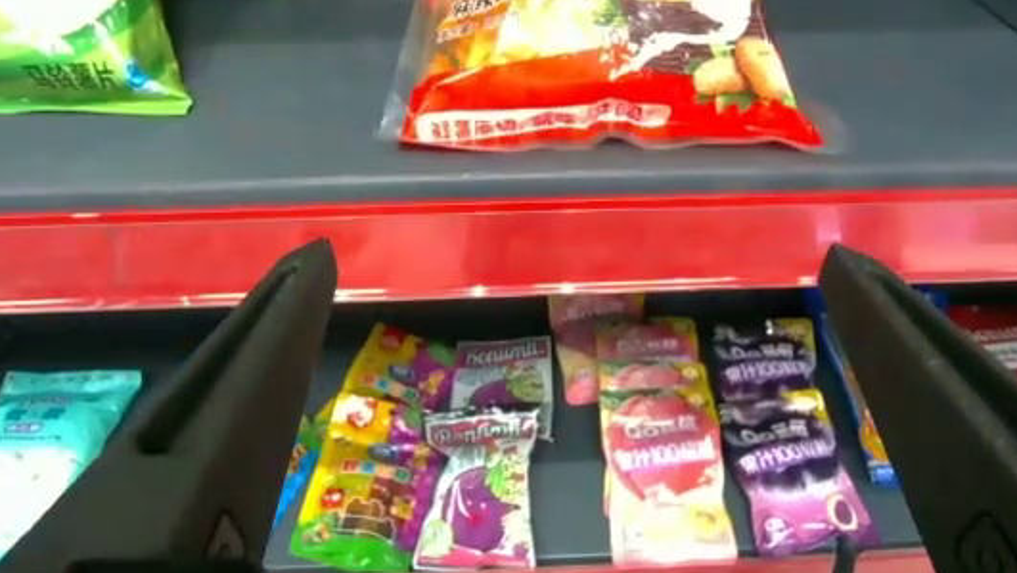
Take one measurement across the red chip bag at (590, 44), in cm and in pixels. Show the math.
Real span ≈ 15.4 cm
Opposite edges: (406, 44), (772, 44)
Span in the image = 772 - 406 = 366 px
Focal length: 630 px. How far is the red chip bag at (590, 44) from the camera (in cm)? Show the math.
Distance from the camera = focal length * real span / span in the image = 630 * 15.4 / 366 = 26.5 cm
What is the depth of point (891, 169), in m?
0.257
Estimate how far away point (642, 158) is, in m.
0.258
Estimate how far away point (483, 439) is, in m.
0.593
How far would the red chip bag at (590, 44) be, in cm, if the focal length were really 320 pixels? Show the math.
Distance from the camera = focal length * real span / span in the image = 320 * 15.4 / 366 = 13.5 cm
